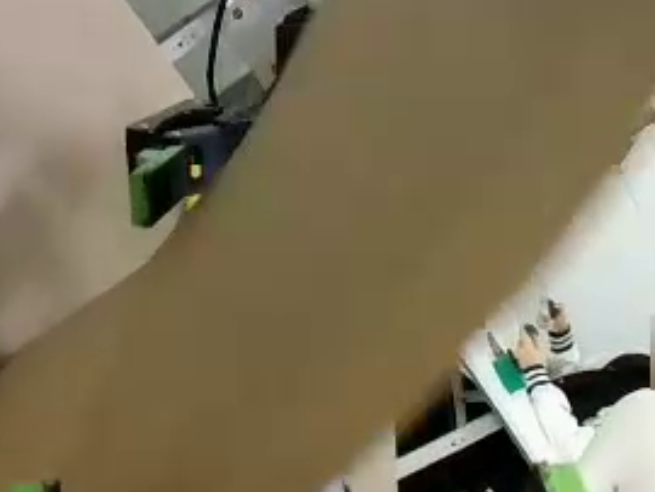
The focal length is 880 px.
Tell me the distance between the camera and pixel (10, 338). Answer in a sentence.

The distance between the camera and pixel (10, 338) comes out to 14.7 in.

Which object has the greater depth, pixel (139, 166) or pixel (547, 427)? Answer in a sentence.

Between pixel (139, 166) and pixel (547, 427), the one lying at greater depth is pixel (547, 427).

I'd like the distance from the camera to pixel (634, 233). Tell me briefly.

Measured from the camera, pixel (634, 233) is 137.8 in away.

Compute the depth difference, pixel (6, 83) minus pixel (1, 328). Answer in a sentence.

Along the depth axis, pixel (6, 83) lies beyond pixel (1, 328) by 4.4 in.

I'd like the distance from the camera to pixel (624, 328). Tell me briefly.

Pixel (624, 328) has a depth from the camera of 145.2 in.

